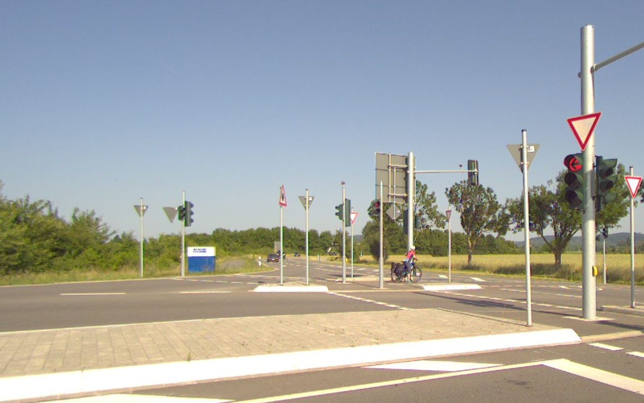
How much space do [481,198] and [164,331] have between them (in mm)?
51431

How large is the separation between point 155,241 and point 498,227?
111ft

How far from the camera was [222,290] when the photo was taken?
1535cm

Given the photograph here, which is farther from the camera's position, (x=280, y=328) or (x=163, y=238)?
(x=163, y=238)

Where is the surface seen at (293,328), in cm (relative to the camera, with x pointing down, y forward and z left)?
(181, 774, 41)

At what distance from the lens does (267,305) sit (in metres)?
12.0

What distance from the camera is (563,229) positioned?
42.9 meters

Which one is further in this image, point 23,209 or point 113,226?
point 113,226

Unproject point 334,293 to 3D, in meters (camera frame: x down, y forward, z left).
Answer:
(2.62, 15.35, -0.39)

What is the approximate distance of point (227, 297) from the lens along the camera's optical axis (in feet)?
46.2

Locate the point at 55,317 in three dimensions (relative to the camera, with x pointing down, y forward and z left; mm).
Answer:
(2039, 10091, 4775)

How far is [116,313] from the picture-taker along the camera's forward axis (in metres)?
10.6

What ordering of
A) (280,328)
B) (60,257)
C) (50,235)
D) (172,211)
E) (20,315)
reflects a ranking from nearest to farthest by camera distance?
(280,328) < (20,315) < (172,211) < (60,257) < (50,235)

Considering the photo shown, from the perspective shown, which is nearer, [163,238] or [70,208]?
[70,208]

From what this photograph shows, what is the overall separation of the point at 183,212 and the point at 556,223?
1291 inches

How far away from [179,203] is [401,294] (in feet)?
45.4

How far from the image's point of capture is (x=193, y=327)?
7985 mm

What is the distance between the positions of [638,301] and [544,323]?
7187 millimetres

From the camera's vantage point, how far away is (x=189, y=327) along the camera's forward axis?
8.01 meters

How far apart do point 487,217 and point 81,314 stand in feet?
157

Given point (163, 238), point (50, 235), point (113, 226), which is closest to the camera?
point (50, 235)

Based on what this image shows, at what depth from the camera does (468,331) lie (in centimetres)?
733

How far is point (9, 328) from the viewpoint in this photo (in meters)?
8.85
